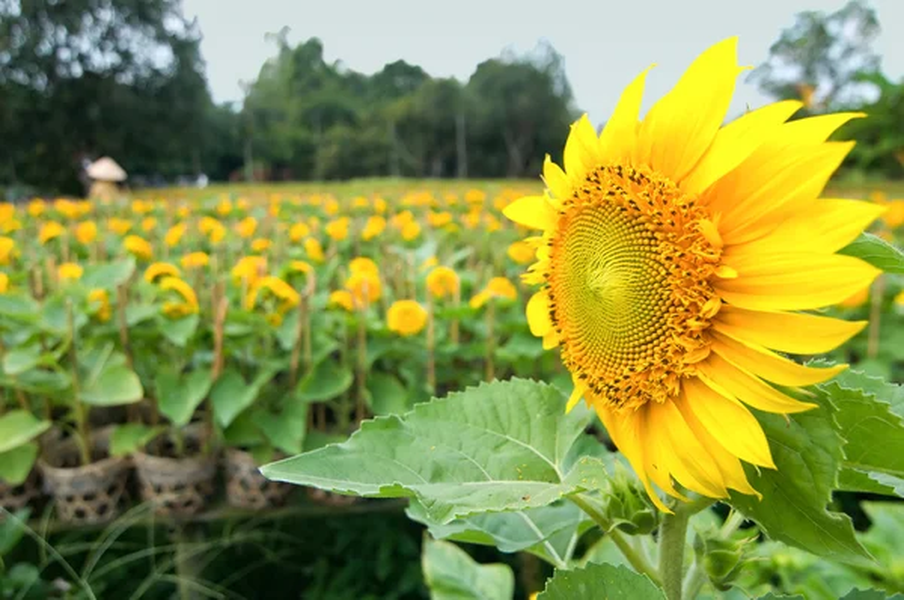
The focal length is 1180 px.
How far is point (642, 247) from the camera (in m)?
0.507
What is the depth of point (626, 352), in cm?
50.8
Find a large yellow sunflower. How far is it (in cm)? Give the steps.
Pixel: (695, 273)
Endpoints: (663, 508), (722, 42)
Apparent size = sqrt((722 - 663)**2 + (508 - 42)**2) = 470 px
Physical size ~ 19.2 cm
Depth = focal length * physical size / apparent size = 1180 * 19.2 / 470 = 48.2 cm
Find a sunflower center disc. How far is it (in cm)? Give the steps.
Pixel: (633, 284)
Endpoints: (630, 169), (633, 407)
Apparent size = sqrt((633 - 630)**2 + (407 - 169)**2) = 238 px
Physical size ~ 10.3 cm
Depth = focal length * physical size / apparent size = 1180 * 10.3 / 238 = 51.1 cm
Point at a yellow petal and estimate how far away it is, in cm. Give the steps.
Pixel: (794, 281)
Endpoints: (716, 288), (880, 272)
Apparent size = sqrt((880 - 716)**2 + (288 - 272)**2) = 165 px
Physical size ~ 6.3 cm
Depth = focal length * physical size / apparent size = 1180 * 6.3 / 165 = 45.1 cm
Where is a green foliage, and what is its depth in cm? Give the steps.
Pixel: (458, 453)
Endpoints: (262, 471), (600, 462)
Apparent size = sqrt((600 - 262)**2 + (471 - 462)**2) = 338 px
Physical size ~ 15.4 cm
Depth = focal length * physical size / apparent size = 1180 * 15.4 / 338 = 53.8 cm
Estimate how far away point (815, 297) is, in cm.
44.7
